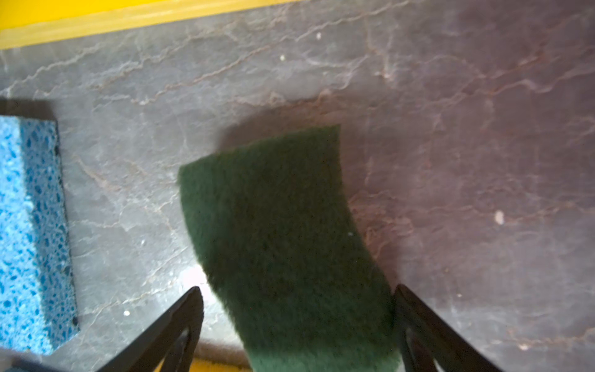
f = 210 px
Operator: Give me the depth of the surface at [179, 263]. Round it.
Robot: Estimated at 11 cm.
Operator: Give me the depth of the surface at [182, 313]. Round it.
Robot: Estimated at 8 cm.
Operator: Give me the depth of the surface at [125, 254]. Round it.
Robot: Estimated at 12 cm.
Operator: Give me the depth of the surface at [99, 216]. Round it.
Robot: Estimated at 12 cm.
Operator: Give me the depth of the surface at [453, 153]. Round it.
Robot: Estimated at 9 cm.
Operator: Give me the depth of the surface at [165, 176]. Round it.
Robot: Estimated at 11 cm.
